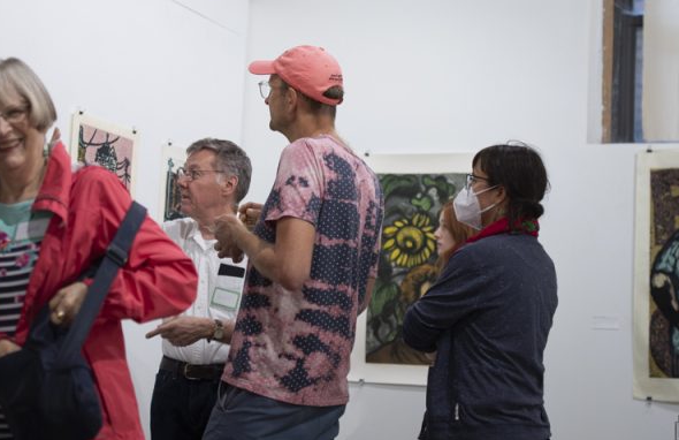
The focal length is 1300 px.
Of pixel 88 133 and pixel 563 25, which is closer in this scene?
pixel 88 133

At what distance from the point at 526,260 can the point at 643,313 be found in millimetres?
2074

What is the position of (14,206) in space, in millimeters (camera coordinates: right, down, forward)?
(-644, -27, 2542)

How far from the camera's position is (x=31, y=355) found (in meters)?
2.33

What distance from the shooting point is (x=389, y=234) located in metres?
5.94

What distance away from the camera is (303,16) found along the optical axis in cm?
625

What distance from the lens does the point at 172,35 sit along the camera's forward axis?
559cm

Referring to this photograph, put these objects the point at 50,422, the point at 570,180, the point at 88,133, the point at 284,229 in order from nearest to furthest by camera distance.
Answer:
the point at 50,422 < the point at 284,229 < the point at 88,133 < the point at 570,180

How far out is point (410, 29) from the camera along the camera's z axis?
19.9ft

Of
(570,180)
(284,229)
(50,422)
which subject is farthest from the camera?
(570,180)

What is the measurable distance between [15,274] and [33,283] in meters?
0.06

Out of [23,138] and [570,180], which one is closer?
[23,138]

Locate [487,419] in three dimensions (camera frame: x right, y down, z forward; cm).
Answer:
(39, 53, 352)

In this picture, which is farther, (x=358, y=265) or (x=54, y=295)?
(x=358, y=265)

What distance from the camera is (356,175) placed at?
3.13 metres

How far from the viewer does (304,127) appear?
10.6 ft

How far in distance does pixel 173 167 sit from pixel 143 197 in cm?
29

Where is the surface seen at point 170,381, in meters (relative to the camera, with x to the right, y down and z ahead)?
(-0.56, 0.54, 4.29)

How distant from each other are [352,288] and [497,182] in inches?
32.6

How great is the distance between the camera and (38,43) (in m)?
4.59

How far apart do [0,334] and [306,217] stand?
0.82m

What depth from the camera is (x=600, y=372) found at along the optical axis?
18.4 feet

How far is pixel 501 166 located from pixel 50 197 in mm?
1629
